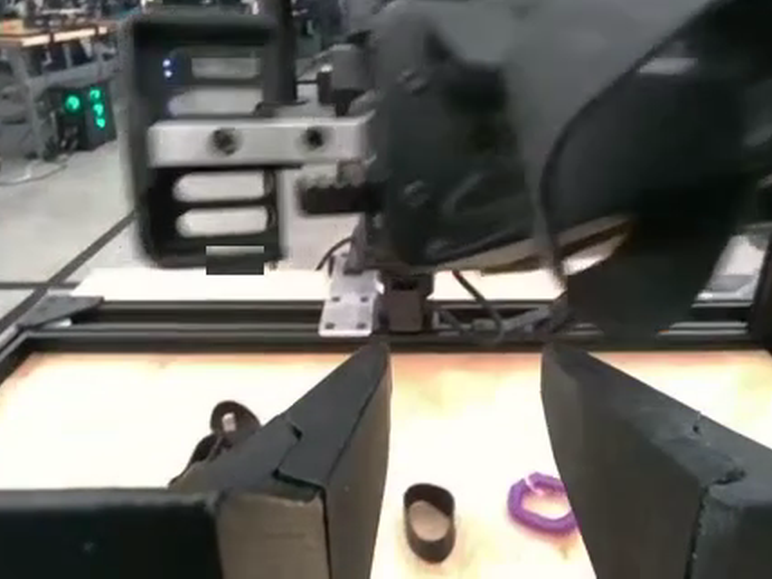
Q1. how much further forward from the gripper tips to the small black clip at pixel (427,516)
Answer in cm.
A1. 20.9

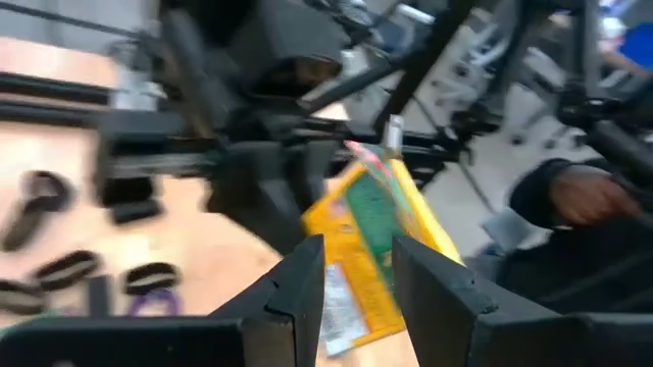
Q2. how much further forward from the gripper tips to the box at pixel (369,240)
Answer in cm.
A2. 3.2

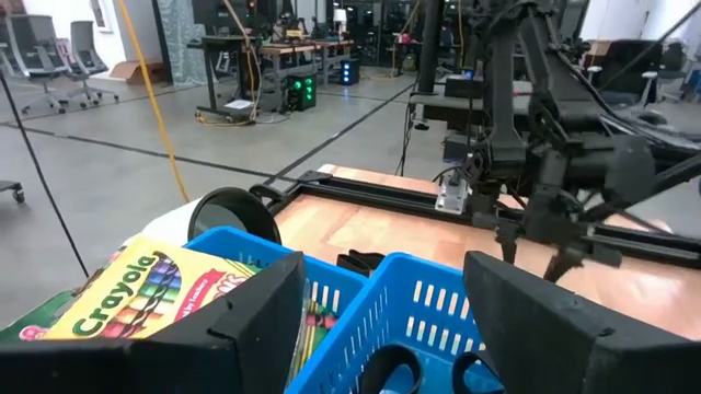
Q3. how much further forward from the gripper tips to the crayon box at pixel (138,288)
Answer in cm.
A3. 4.7

